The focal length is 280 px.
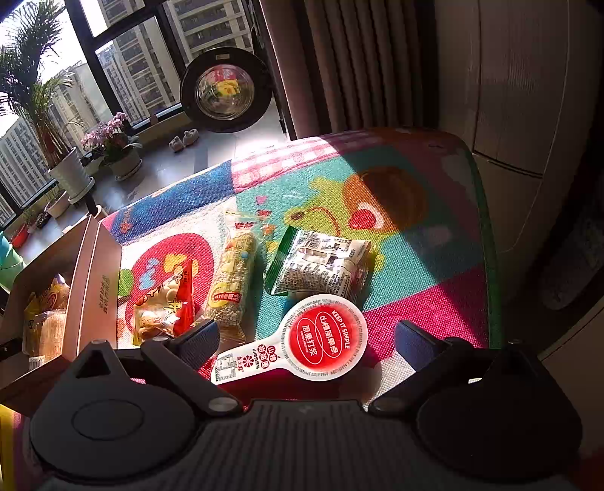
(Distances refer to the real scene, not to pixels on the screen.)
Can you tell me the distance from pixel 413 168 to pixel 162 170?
185.0 cm

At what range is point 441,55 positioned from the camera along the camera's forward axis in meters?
0.40

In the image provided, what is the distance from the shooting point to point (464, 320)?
174 mm

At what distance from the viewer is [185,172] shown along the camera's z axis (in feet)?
5.14

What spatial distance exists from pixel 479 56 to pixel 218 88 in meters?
1.34

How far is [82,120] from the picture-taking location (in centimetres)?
161.4

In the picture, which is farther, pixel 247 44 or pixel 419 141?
pixel 247 44

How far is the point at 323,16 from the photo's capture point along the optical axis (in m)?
0.36

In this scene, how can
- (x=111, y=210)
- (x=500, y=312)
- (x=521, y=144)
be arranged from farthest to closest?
1. (x=111, y=210)
2. (x=521, y=144)
3. (x=500, y=312)

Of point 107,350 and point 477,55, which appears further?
point 477,55

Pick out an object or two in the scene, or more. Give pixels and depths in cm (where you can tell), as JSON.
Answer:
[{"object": "puffed-rice bar", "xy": [232, 280], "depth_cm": 21.4}, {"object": "box", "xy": [94, 272], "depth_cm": 23.4}, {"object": "green-and-white packet", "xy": [321, 264], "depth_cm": 20.8}, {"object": "red snack bag", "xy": [166, 306]}, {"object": "red-and-white paddle-shaped snack pack", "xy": [327, 340]}]

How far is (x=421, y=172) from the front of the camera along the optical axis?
270 millimetres

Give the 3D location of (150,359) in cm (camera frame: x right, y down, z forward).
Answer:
(-4.7, 3.1, 7.1)

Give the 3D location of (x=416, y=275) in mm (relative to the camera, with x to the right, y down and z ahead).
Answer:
(85, 15, 207)

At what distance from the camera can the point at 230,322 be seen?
0.19 metres

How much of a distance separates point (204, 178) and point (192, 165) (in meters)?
1.45

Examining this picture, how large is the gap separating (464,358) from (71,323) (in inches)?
10.64

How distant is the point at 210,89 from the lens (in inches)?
48.69
